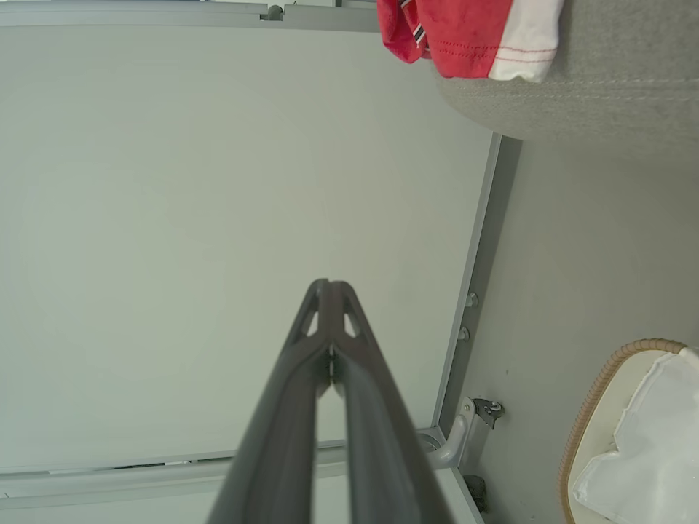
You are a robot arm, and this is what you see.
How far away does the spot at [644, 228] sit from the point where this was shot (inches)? 20 inches
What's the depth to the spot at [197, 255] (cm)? 69 centimeters
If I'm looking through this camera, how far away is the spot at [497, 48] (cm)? 22 centimeters
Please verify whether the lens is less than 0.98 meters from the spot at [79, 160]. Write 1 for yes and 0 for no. 1
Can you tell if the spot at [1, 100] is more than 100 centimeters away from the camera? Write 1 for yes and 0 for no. 0
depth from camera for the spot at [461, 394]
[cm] 99 centimeters
